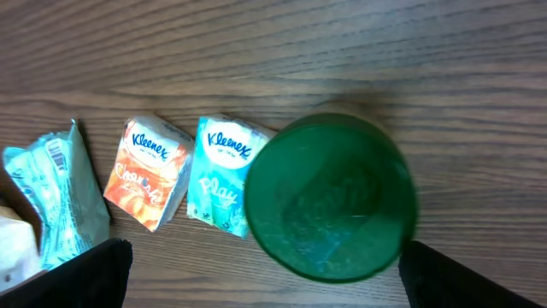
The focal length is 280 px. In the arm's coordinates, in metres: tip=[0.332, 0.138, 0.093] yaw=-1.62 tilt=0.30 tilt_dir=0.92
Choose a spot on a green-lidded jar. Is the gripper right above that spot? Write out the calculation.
Green-lidded jar: at (331, 202)
Where the gripper would land: (282, 229)
Gap right in the picture ≈ 0.019 m
Gap up in the picture ≈ 0.014 m
Picture right, in the arm's axes = (cos(yaw), sin(yaw)) = (cos(-1.62), sin(-1.62)) = (-0.049, -0.999)
Picture up, in the arm's axes = (-sin(yaw), cos(yaw)) = (0.999, -0.049)
Move = gap right · picture right + gap up · picture up = 0.019 · (-0.049, -0.999) + 0.014 · (0.999, -0.049) = (0.013, -0.020) m
New position = tip + move = (0.332, 0.138) + (0.013, -0.020) = (0.345, 0.118) m
Length of the move = √(0.013² + (-0.020)²) = 0.024 m
Lined up (within 0.02 m)? 0.024 ≥ 0.02, so no
